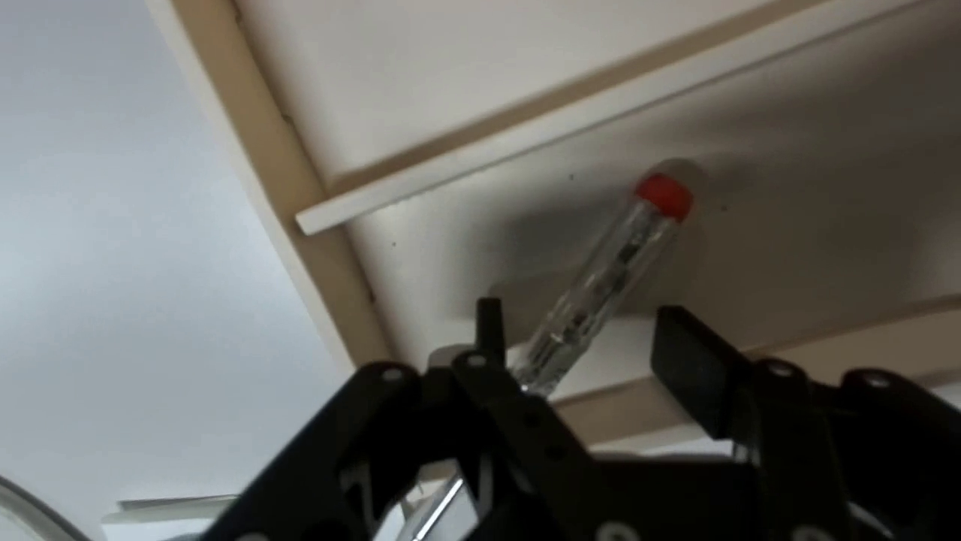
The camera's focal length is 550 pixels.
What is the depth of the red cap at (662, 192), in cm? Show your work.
True size ≈ 1.5 cm
Edges: (643, 179), (689, 210)
Size in the image = √((689 - 643)² + (210 - 179)²) = 55 px
Distance from the camera = focal length · true size / size in the image = 550 · 1.5 / 55 = 15.0 cm
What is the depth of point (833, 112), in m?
0.141
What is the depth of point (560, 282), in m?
0.166
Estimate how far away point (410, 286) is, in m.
0.171
